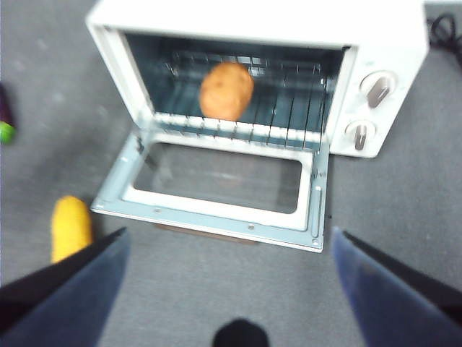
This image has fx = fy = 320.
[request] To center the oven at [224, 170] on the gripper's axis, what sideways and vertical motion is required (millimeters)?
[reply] 18 mm left / 103 mm down.
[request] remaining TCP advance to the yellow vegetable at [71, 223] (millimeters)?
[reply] 248 mm forward.
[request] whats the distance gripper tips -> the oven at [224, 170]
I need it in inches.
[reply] Approximately 14.2 in.
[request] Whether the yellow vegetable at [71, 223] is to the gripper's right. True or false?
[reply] False.
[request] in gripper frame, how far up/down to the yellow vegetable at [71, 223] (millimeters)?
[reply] 138 mm down.
